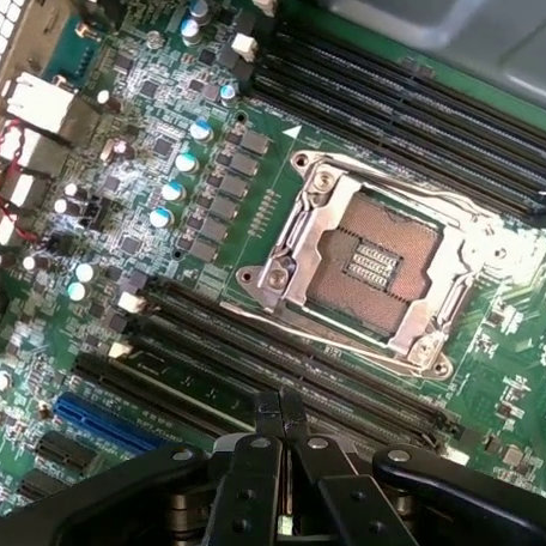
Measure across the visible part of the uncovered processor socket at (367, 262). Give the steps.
True span ≈ 8.2 cm
Endpoints: (281, 233), (465, 296)
Span in the image = √((465 - 281)² + (296 - 233)²) = 194 px
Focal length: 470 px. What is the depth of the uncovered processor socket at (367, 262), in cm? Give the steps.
Distance from the camera = focal length × true span / span in the image = 470 × 8.2 / 194 = 19.9 cm
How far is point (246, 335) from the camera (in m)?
0.208
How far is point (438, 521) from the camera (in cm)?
9.4
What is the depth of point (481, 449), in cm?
20.5
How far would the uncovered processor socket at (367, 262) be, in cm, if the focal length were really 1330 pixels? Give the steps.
Distance from the camera = focal length × true span / span in the image = 1330 × 8.2 / 194 = 56.2 cm
